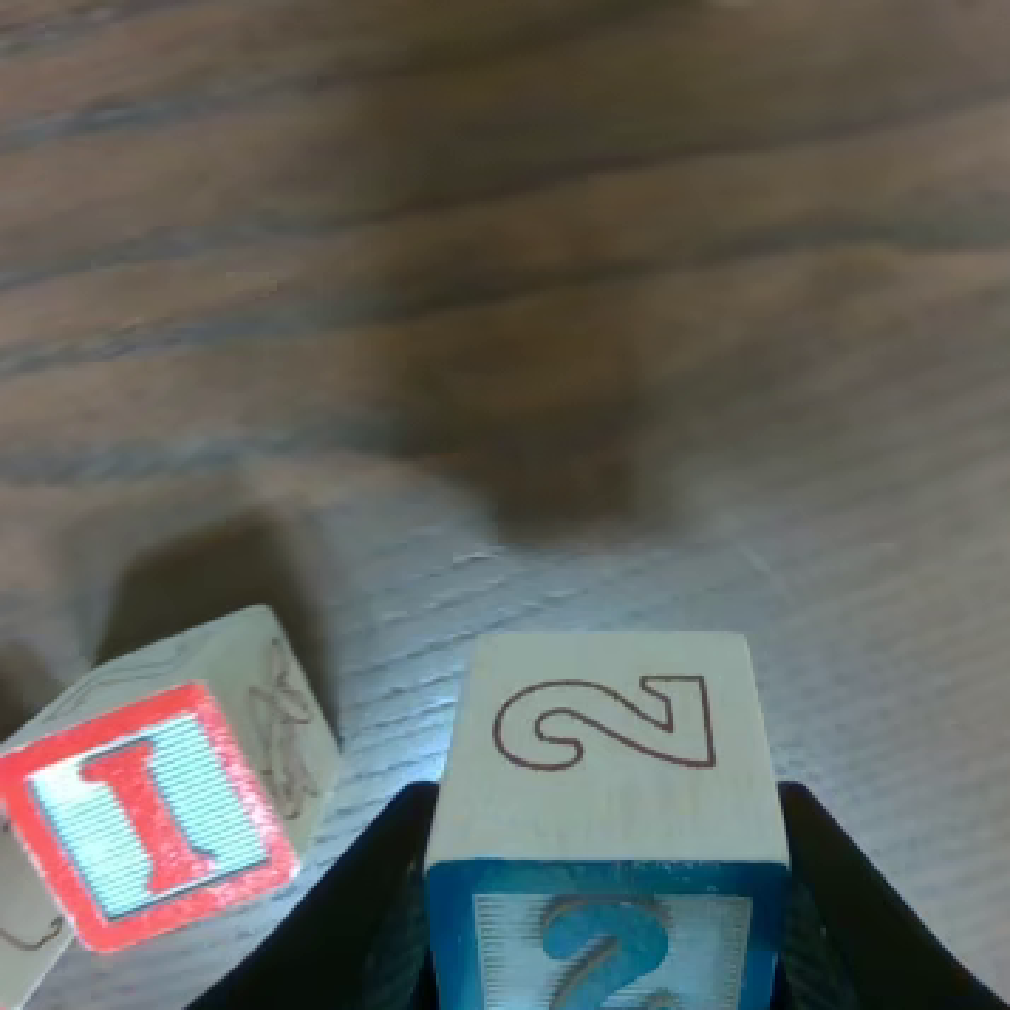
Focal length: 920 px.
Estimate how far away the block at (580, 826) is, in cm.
7.7
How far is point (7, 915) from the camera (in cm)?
12.4
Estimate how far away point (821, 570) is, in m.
0.14
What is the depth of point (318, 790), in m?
0.13
